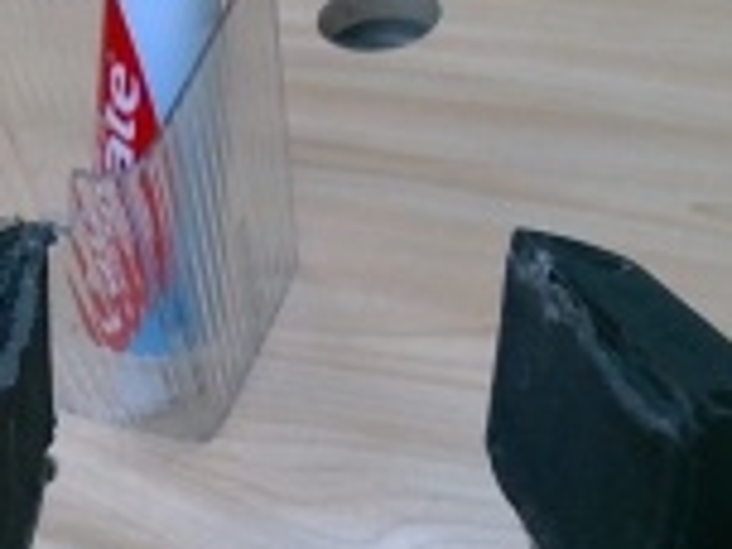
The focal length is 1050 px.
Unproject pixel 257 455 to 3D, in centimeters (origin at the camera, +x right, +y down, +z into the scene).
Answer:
(-3.0, 5.0, 28.9)

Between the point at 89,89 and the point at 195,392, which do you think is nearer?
the point at 195,392

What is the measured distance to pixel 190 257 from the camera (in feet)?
0.808

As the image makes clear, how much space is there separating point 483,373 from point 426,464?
0.034 meters

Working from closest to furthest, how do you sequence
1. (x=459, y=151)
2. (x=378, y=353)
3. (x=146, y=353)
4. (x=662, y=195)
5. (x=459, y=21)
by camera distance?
(x=146, y=353), (x=378, y=353), (x=662, y=195), (x=459, y=151), (x=459, y=21)

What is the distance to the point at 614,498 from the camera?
8.7 cm

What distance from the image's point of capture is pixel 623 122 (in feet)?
1.232

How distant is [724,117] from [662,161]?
0.101 ft

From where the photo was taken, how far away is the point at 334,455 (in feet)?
0.944

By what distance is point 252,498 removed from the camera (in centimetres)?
27.9

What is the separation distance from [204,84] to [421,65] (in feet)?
0.602

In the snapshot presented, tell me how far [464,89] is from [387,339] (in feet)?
0.400

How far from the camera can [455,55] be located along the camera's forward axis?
16.15 inches

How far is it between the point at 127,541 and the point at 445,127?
187 mm

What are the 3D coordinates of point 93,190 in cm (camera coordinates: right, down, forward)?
(-5.8, -1.8, 21.7)

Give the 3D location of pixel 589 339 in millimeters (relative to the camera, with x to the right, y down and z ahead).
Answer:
(18, 5, 91)

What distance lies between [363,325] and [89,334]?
8.9 cm

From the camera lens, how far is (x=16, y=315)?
0.292 feet

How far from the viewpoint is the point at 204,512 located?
10.93 inches

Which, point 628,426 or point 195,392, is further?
point 195,392

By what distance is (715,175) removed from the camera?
1.159ft

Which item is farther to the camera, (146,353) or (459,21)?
(459,21)

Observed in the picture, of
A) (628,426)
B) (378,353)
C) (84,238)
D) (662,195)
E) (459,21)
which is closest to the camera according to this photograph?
(628,426)
